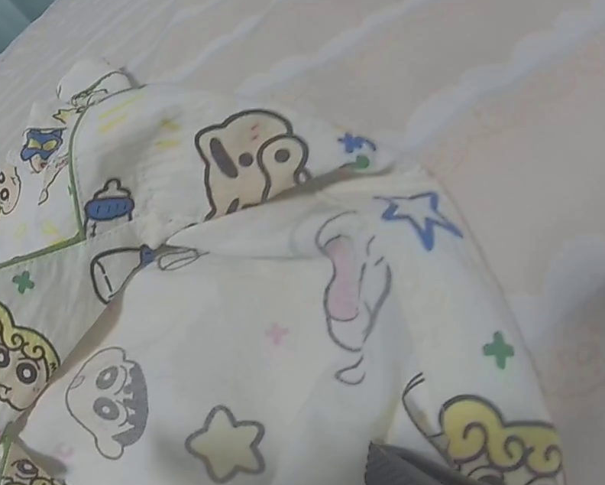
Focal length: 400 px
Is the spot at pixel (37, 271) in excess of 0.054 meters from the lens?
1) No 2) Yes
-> 2
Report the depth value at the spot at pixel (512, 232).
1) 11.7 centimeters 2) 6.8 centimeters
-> 1
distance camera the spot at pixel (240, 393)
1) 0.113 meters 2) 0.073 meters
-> 1
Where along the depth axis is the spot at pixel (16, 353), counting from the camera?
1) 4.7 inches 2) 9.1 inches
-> 1
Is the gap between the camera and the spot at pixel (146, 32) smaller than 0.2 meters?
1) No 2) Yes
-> 1
